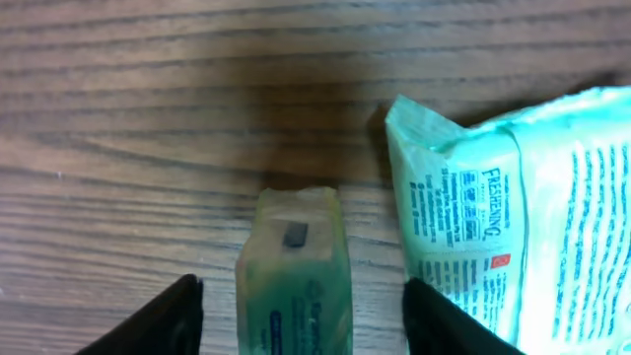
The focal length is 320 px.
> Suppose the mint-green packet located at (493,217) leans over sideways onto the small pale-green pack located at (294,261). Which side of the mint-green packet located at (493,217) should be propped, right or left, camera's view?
Left.
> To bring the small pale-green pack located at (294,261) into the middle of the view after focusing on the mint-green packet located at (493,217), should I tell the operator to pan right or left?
Left.
